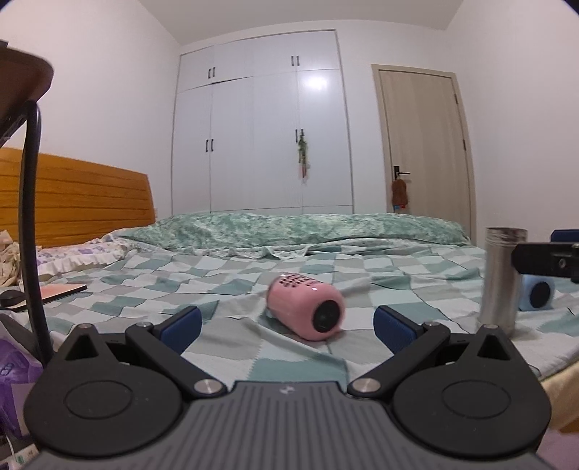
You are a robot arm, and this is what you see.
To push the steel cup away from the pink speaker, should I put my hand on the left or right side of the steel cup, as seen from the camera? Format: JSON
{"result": "left"}
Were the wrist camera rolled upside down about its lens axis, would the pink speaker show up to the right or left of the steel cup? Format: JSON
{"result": "right"}
